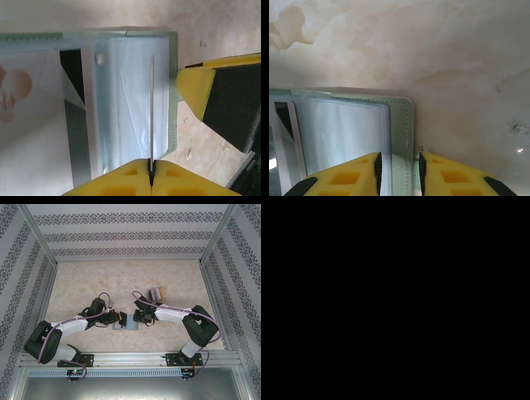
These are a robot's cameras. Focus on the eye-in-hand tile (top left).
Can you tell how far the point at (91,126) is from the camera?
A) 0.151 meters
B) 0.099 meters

A

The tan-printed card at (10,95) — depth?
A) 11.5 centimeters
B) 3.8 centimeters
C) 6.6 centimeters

A

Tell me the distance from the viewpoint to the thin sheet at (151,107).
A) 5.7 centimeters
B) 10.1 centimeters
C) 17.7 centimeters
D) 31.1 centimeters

C

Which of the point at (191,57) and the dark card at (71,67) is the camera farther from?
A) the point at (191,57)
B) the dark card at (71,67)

A

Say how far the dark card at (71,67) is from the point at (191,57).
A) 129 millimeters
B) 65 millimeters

A

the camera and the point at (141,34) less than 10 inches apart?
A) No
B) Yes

B

